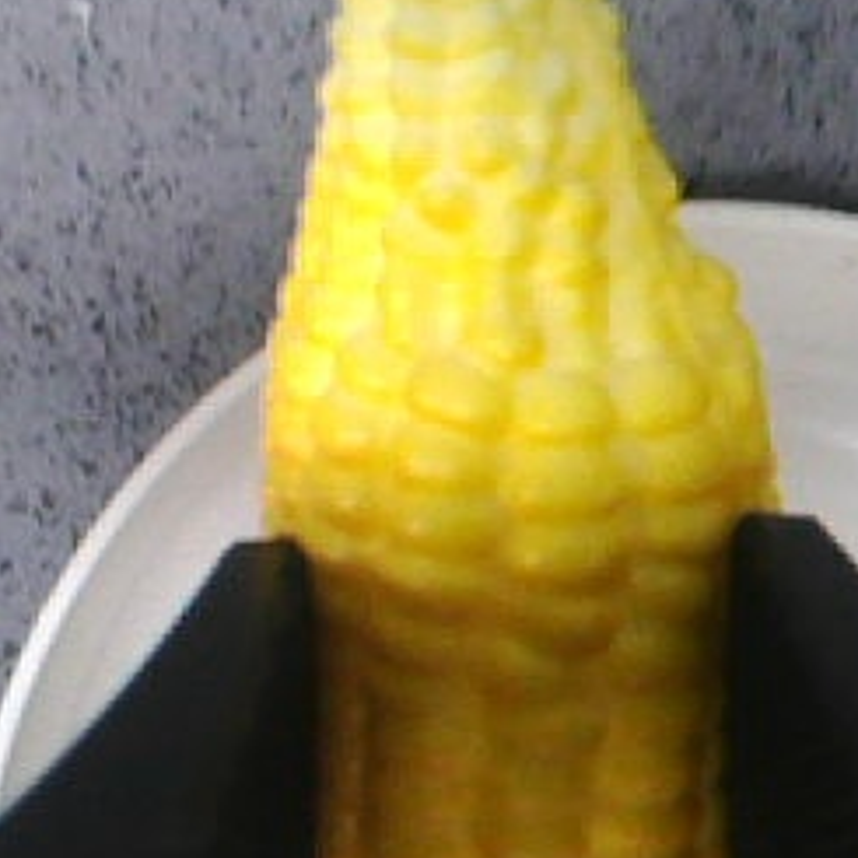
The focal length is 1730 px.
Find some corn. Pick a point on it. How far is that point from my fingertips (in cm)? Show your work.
Where the fingertips would meet: pixel (516, 644), depth ≈ 12.0 cm
Corn: pixel (520, 432), depth ≈ 10.7 cm
Forward = object depth − fingertip depth = 10.7 − 12.0 = -1.3 cm
Right of the fingertips ≈ 0.0 cm
Down from the fingertips ≈ -1.6 cm
Distance = √(forward² + right² + down²) = √((-1.3)² + 0.0² + (-1.6)²) = 2.1 cm
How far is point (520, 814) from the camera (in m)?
0.102
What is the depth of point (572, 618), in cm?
10.6
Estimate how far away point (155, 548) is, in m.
0.236
